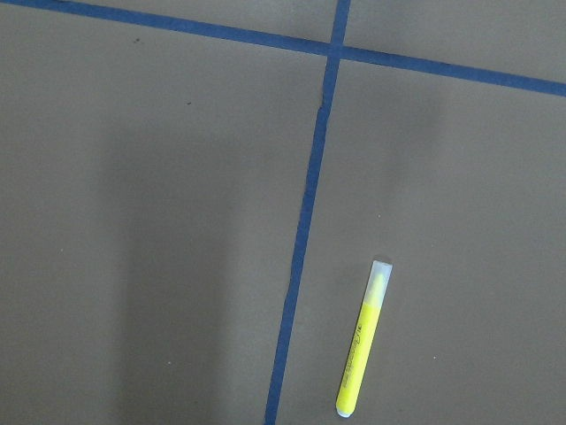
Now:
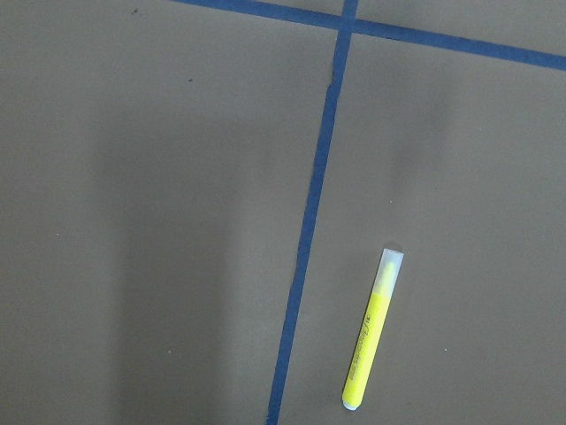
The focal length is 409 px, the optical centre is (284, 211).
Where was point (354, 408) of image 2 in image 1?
[347, 415]
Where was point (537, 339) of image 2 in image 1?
[521, 347]
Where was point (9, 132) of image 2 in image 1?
[17, 153]
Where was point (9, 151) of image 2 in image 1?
[16, 171]
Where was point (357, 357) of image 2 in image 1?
[350, 365]
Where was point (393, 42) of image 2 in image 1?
[379, 67]
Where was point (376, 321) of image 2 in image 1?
[367, 331]
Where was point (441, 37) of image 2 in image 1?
[424, 62]
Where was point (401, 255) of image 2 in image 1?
[390, 267]
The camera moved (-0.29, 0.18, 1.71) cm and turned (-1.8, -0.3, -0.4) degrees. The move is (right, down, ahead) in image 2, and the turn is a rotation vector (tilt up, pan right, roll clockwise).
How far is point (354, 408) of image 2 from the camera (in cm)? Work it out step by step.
Same point in image 1: (347, 415)
Lens distortion: small
Without the rotation = (347, 415) rotated by (1.8, 0.3, 0.4) degrees = (347, 400)
Shift in y = 400 - 408 = -8 px, too small to triangulate
Depth: about 33.4 cm
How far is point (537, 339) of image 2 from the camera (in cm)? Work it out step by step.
Same point in image 1: (521, 347)
Lens distortion: small
Without the rotation = (521, 347) rotated by (1.8, 0.3, 0.4) degrees = (521, 335)
Shift in x = 521 - 537 = -16 px
Pixels from centre = 521 - 284 = 237 px
Depth = (focal length * move right - pixels from centre * move ahead) / shift = (409 * (-0.29) - 237 * 1.71) / (-16) = (-118.61 - 405.27) / (-16) = -523.88 / (-16) = 32.7 cm
